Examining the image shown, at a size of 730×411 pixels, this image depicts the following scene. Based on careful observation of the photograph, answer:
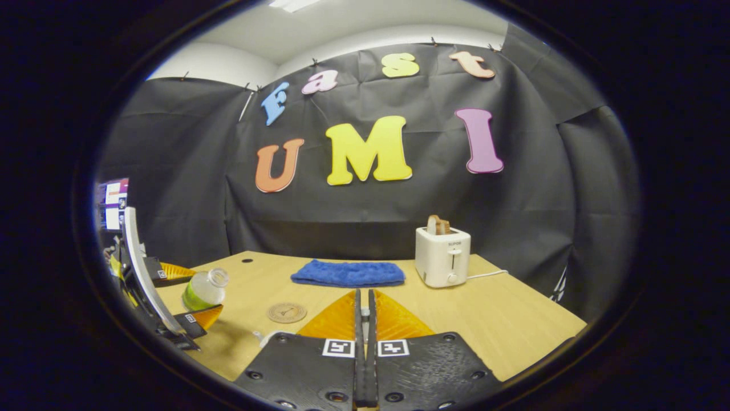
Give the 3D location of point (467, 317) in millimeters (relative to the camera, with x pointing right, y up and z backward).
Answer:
(198, -238, -260)

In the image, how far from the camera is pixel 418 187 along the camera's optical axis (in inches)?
24.51

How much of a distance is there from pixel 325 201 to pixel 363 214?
16.9 cm

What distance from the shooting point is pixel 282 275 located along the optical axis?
531mm

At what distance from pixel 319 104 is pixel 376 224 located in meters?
0.742

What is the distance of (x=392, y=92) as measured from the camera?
0.671 metres

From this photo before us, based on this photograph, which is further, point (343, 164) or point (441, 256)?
point (343, 164)

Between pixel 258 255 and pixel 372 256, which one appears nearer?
pixel 372 256

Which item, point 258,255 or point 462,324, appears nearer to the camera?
point 462,324

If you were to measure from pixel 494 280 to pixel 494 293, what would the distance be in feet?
0.246

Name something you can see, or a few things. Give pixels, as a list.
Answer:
- worktop (513, 319)

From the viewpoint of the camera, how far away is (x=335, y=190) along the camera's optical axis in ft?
2.350

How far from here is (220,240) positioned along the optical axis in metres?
0.777

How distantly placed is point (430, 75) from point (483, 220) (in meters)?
0.778

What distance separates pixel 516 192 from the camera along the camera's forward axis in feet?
1.598

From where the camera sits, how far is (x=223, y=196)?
2.714ft

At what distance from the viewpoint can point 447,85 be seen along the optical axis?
0.576 metres

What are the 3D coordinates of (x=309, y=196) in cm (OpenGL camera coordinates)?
(-23.7, 6.3, -74.3)
